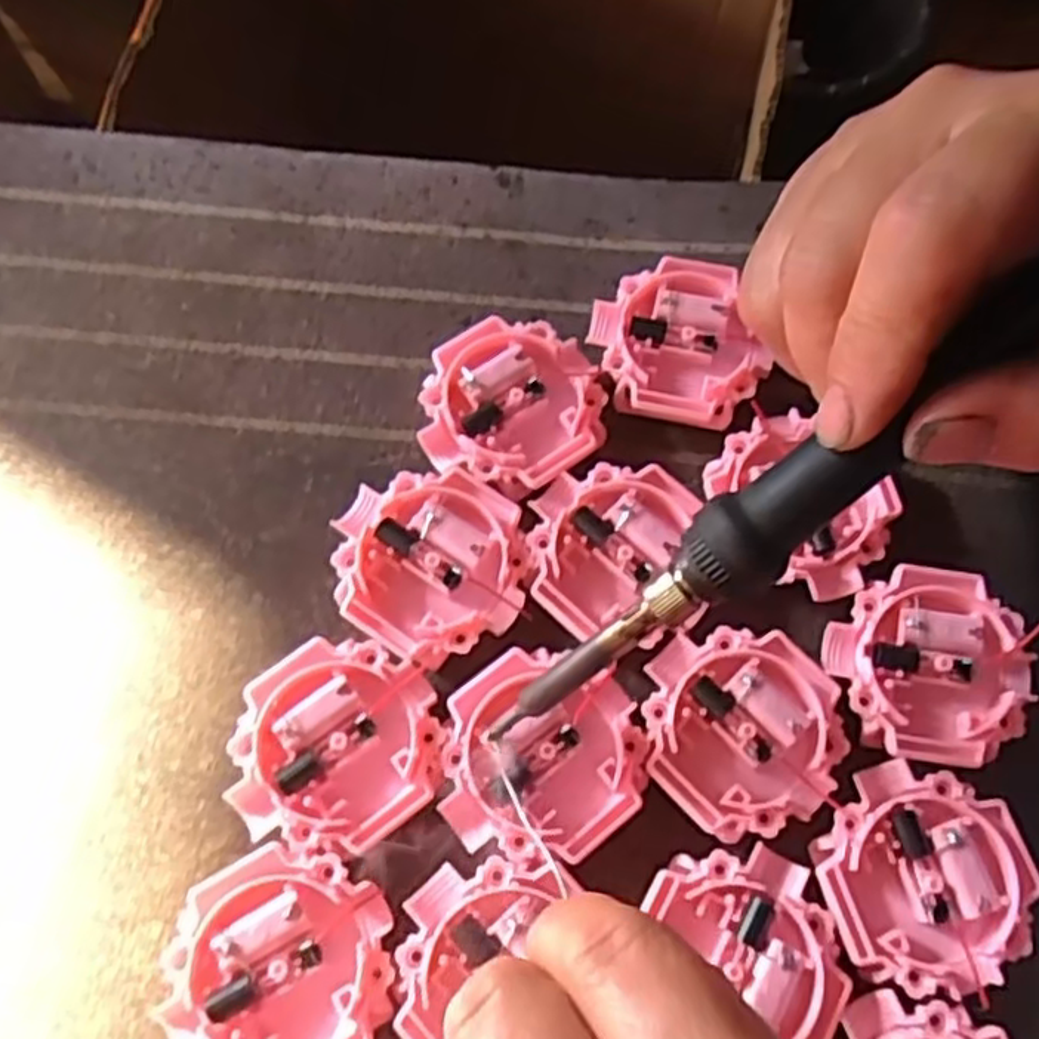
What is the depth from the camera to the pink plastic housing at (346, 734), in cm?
24.6
